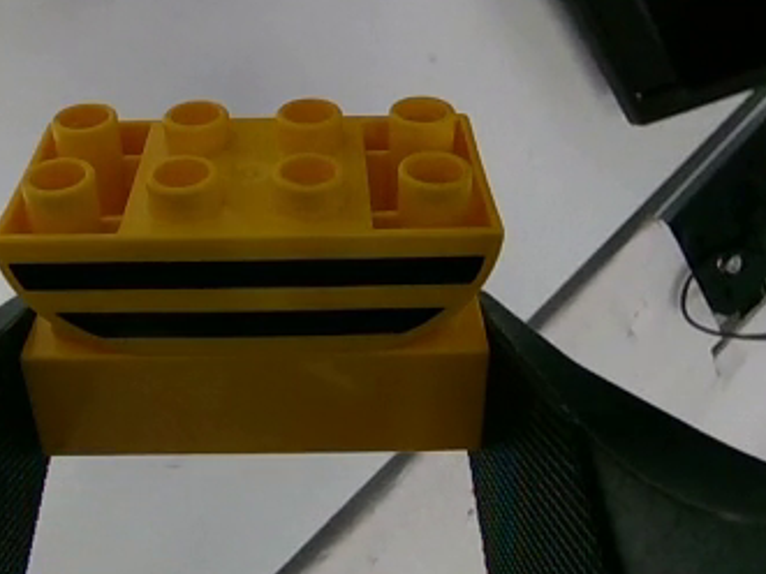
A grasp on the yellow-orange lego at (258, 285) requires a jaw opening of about 5.8 centimetres.
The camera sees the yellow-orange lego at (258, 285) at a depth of 11.1 centimetres.
